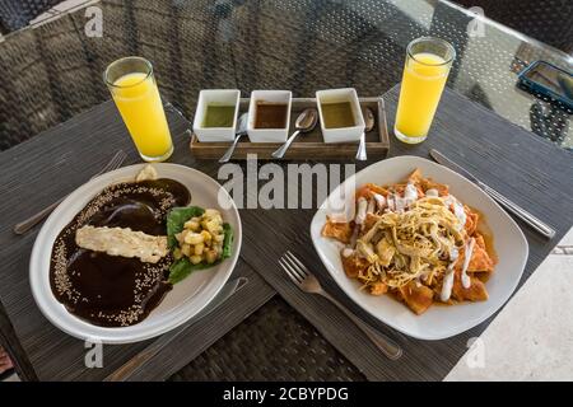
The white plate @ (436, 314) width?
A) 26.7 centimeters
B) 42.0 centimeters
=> A
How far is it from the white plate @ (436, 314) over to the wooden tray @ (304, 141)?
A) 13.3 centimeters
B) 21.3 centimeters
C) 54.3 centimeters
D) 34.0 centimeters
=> D
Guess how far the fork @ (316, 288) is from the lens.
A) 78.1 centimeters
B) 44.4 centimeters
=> A
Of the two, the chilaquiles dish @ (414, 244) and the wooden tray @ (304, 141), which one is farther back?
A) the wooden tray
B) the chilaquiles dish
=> A
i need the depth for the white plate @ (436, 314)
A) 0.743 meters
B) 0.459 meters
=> A
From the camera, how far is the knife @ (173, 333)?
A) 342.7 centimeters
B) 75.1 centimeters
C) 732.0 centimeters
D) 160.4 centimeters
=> B
